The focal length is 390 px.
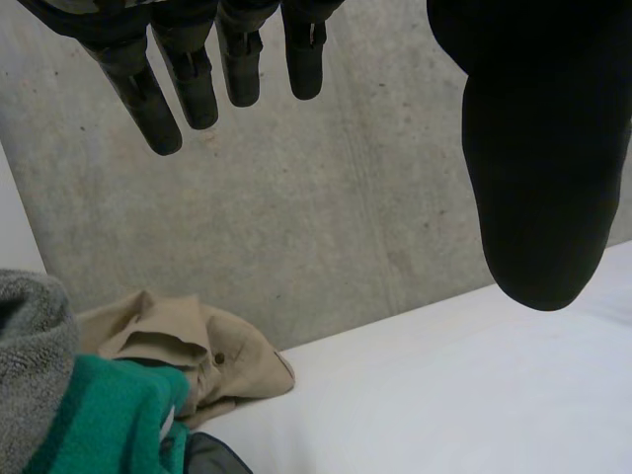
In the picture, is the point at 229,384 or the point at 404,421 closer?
the point at 404,421

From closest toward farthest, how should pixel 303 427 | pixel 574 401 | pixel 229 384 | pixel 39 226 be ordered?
pixel 574 401 < pixel 303 427 < pixel 229 384 < pixel 39 226

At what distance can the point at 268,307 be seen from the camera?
0.712 metres

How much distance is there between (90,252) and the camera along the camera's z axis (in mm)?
657

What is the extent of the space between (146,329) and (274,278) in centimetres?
27.1

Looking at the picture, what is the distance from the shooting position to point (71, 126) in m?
0.636

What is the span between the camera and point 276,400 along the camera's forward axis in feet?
1.748

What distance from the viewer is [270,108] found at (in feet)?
2.235

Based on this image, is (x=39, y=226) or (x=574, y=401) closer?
(x=574, y=401)

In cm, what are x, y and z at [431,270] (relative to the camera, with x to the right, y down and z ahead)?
(22.2, 5.8, 75.4)

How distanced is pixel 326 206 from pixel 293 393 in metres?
0.328

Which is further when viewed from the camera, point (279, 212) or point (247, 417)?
point (279, 212)

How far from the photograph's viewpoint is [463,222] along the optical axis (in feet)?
2.481

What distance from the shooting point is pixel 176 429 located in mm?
387

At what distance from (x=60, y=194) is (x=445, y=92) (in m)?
0.706

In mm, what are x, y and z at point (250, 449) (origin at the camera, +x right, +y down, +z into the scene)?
(-75, 236, 433)

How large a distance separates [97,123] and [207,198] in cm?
21.7

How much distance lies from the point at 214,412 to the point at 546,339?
45.2 centimetres

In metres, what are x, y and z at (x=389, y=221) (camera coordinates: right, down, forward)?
(0.137, -0.035, 0.733)

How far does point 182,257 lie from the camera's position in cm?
68.1

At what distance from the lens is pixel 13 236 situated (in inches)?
22.99

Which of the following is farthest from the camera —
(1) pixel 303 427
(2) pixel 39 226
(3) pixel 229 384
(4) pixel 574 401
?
(2) pixel 39 226

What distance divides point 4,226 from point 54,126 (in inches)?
7.09
